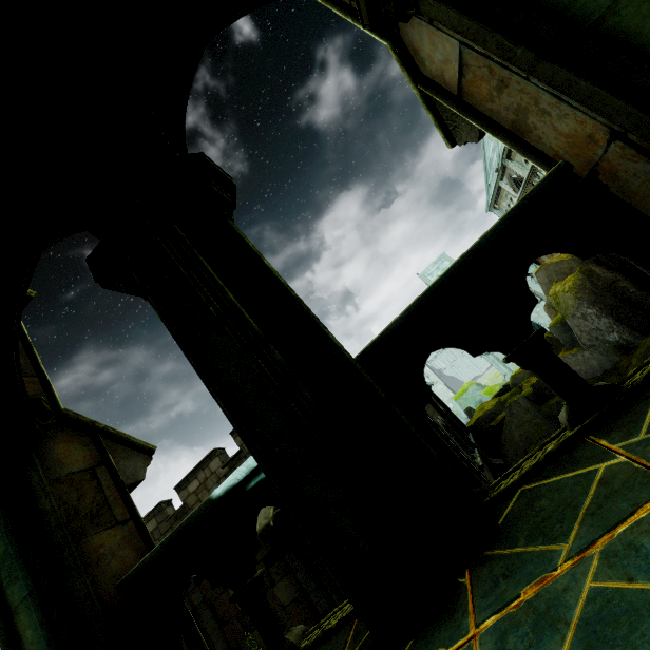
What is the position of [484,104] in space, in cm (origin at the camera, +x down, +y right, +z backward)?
(-185, 134, -280)

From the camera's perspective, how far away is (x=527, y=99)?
242 centimetres

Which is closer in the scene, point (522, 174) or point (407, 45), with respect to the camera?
point (407, 45)

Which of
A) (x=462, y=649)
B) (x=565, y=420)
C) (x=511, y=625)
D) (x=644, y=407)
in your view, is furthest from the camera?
(x=565, y=420)

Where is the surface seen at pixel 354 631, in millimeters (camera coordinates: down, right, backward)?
(1957, 186, -2170)

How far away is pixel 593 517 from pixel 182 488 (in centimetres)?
1633

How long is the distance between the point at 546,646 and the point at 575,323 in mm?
16016

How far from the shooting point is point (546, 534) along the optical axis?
4.95ft

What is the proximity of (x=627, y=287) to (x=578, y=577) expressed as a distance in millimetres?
16601

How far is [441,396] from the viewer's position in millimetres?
71874

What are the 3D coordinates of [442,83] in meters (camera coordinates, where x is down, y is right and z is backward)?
(-2.18, 1.06, -3.02)

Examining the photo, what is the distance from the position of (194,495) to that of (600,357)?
17.7 m

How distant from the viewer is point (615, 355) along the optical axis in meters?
12.9

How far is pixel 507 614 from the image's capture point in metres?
1.29

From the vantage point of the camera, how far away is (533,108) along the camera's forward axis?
2431mm

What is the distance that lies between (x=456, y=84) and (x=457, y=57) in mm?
275

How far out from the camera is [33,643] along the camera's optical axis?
2.77 m

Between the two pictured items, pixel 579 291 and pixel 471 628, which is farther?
pixel 579 291

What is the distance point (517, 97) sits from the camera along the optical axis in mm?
2471

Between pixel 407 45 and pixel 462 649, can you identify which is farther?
pixel 407 45

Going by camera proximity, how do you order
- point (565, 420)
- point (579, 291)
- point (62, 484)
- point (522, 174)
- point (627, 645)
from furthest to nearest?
point (522, 174) > point (579, 291) > point (62, 484) > point (565, 420) > point (627, 645)

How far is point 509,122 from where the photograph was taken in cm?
274

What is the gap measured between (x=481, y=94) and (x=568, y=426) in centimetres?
262
